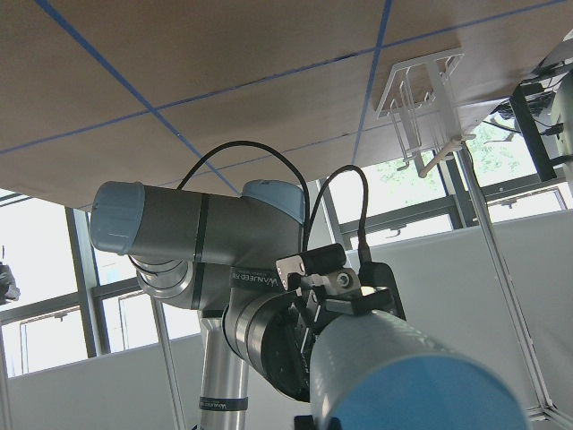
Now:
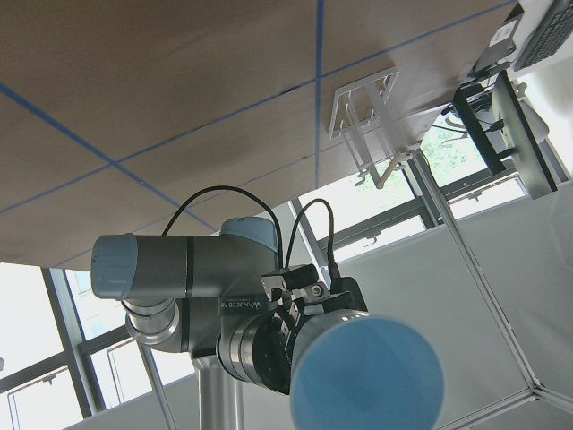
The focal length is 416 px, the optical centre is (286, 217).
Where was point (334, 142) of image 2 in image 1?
[380, 123]
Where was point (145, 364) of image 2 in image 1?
[155, 315]
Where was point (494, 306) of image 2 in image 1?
[515, 318]
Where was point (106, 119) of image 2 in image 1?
[150, 59]
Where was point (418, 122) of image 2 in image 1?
[470, 114]
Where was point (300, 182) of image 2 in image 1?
[336, 160]
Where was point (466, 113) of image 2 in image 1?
[523, 111]
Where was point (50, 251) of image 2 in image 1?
[74, 191]
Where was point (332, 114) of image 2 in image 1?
[384, 91]
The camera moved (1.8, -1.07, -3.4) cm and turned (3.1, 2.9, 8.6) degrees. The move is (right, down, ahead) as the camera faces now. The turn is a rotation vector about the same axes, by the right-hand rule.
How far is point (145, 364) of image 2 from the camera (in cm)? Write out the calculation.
Same point in image 1: (155, 315)
Lens distortion: small
Corrected for the turn = (155, 315) rotated by (-3.1, -2.9, -8.6) degrees = (148, 362)
Shift in x = 148 − 145 = 3 px, too small to triangulate
Depth ≈ 139.4 cm
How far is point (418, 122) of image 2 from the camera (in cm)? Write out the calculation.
Same point in image 1: (470, 114)
Lens distortion: small
Corrected for the turn = (470, 114) rotated by (-3.1, -2.9, -8.6) degrees = (428, 115)
Shift in x = 428 − 418 = 10 px
Pixels from centre = 428 − 286 = 142 px
Depth = (focal length × move right − pixels from centre × move ahead) / shift = (416 × 1.8 − 142 × (-3.4)) / 10 = (748.8 − (-482.8)) / 10 = 1231.6 / 10 = 123.2 cm
